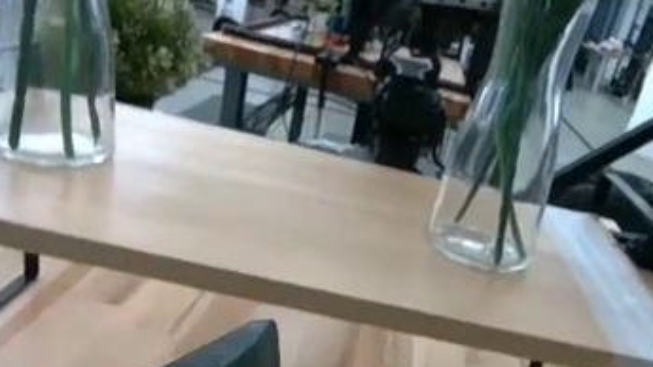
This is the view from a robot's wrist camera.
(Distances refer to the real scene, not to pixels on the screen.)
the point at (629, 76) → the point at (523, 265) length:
4123 millimetres
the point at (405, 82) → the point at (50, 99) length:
474 millimetres
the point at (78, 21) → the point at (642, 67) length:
4180 millimetres
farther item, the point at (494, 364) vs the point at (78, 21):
The point at (494, 364)
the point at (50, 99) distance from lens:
319 millimetres
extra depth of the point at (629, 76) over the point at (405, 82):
3154 millimetres
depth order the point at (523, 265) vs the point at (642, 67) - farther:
The point at (642, 67)
